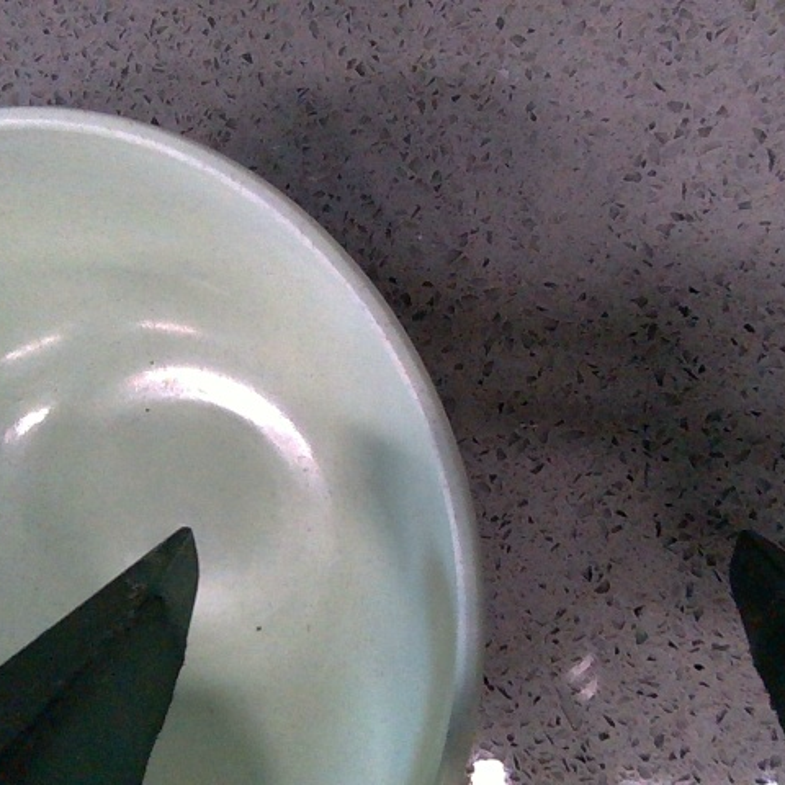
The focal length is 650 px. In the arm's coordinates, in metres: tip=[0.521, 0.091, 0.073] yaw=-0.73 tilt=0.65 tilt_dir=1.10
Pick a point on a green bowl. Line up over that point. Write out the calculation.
Green bowl: pixel (130, 350)
Spot straight below the gripper: (449, 546)
Gap right in the image: about -0.071 m
Gap up in the image: about 0.036 m
Image right, in the arm's axes = (cos(yaw), sin(yaw)) = (cos(-0.73), sin(-0.73)) = (0.745, -0.667)
Image up, in the arm's axes = (-sin(yaw), cos(yaw)) = (0.667, 0.745)
Move = gap right * image right + gap up * image up = -0.071 * (0.745, -0.667) + 0.036 * (0.667, 0.745) = (-0.029, 0.074) m
Goal = tip + move = (0.521, 0.091) + (-0.029, 0.074) = (0.492, 0.165) m
Length of the move = sqrt((-0.029)^2 + 0.074^2) = 0.079 m
Lined up before moving (within 0.02 m)? 0.079 >= 0.02, so no
